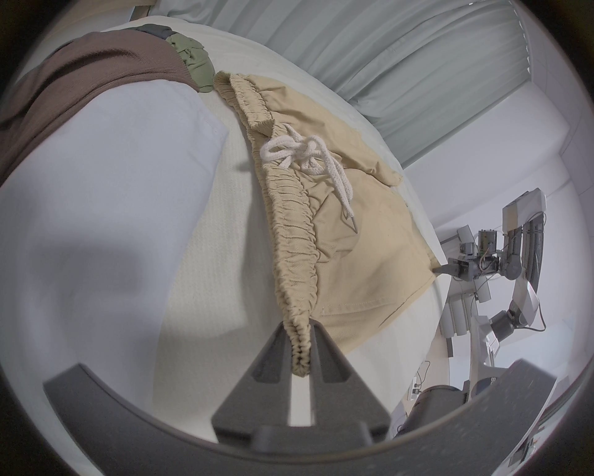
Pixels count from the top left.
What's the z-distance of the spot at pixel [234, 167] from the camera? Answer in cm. 12.6
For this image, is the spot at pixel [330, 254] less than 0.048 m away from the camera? No
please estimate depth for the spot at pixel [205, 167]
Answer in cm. 9.7
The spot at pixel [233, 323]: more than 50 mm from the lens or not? Yes
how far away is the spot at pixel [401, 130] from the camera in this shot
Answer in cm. 126.9
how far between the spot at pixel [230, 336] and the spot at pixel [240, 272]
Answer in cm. 3.7
